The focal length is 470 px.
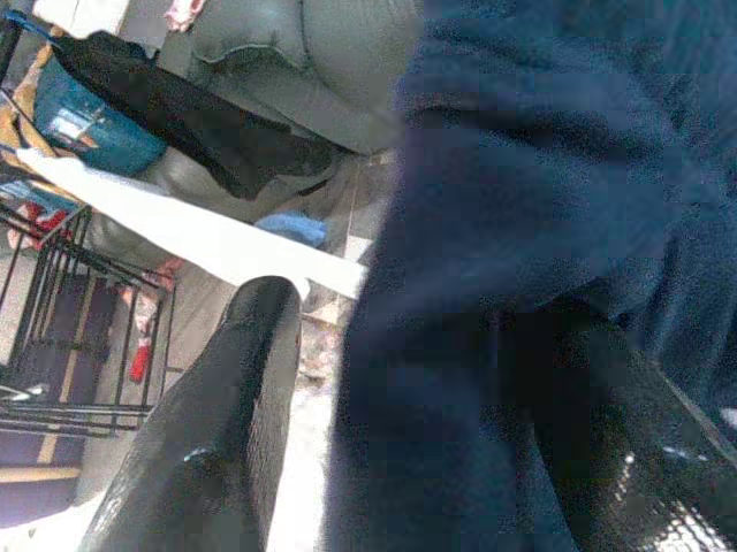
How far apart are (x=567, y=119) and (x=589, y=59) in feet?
0.059

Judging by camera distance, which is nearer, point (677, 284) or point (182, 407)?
point (182, 407)

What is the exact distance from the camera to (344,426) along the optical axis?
0.236 ft

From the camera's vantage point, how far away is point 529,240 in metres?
0.069

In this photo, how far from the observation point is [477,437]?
71mm

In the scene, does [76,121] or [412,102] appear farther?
[76,121]

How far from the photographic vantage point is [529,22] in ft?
0.273

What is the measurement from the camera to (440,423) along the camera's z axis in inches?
2.76

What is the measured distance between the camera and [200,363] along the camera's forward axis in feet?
0.230

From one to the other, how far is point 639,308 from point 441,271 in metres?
0.051

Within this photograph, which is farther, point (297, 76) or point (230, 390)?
point (297, 76)

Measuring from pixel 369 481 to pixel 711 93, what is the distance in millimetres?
104

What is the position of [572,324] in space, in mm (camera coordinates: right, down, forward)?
(33, 8, 77)

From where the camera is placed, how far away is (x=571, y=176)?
75mm

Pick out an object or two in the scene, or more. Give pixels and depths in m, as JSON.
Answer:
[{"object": "navy cloth", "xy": [519, 230], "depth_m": 0.070}]

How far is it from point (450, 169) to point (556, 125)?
0.068ft

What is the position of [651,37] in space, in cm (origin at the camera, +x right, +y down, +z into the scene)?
(5.5, -4.6, 9.1)

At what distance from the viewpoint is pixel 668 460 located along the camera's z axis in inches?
2.17
